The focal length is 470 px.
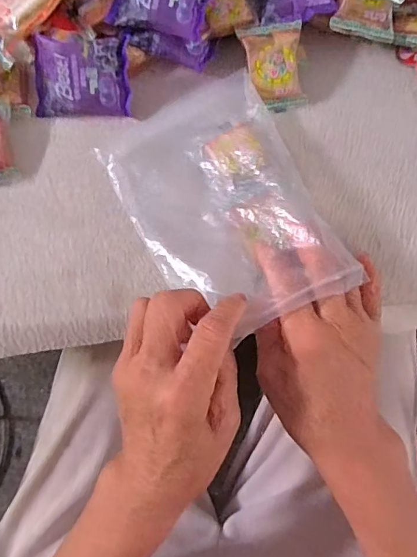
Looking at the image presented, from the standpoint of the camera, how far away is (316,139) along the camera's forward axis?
372 millimetres

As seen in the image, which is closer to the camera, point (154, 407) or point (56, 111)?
point (154, 407)

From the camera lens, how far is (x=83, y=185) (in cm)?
37.0

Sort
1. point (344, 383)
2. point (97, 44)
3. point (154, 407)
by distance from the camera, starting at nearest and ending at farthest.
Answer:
point (154, 407) → point (344, 383) → point (97, 44)

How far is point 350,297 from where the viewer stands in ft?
0.994

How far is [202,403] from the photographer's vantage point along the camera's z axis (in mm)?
261

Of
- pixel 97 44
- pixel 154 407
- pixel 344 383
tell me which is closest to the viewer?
pixel 154 407

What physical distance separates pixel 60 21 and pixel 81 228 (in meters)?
0.177

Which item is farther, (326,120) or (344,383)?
(326,120)

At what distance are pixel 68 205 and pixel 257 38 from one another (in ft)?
0.664

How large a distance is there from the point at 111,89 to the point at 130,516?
0.991 feet

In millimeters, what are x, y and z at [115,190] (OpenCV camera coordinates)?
(-73, -69, 363)

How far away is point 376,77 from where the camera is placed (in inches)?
15.22

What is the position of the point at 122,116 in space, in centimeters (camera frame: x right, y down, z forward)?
(-7.1, -13.5, 38.0)

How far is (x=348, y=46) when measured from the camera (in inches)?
15.45

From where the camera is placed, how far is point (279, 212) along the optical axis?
1.031 ft

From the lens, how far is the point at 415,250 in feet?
1.146

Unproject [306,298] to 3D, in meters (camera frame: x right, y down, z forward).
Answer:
(0.062, 0.012, 0.296)

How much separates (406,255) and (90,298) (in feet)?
0.776

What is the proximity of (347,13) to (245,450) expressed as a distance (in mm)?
383

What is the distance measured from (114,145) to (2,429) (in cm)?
60.5

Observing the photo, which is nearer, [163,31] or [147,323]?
[147,323]

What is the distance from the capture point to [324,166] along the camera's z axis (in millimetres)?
367
